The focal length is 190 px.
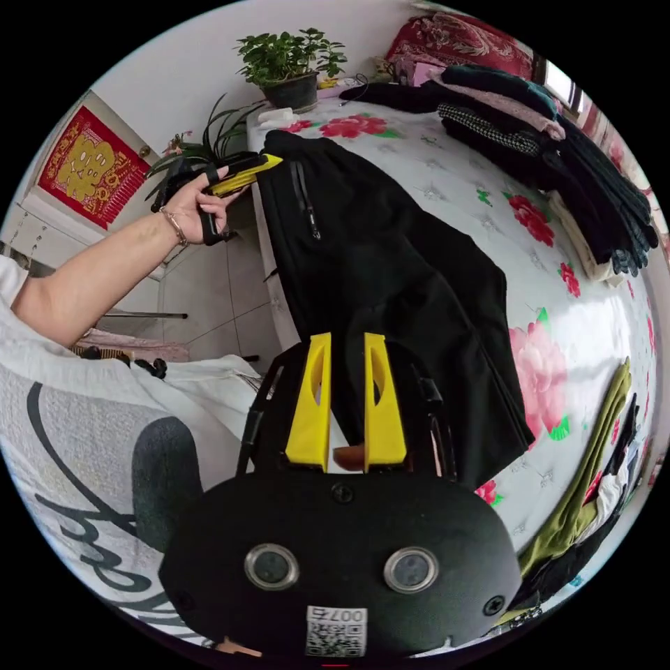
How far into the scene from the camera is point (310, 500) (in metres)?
0.042

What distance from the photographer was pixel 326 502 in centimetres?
4.2
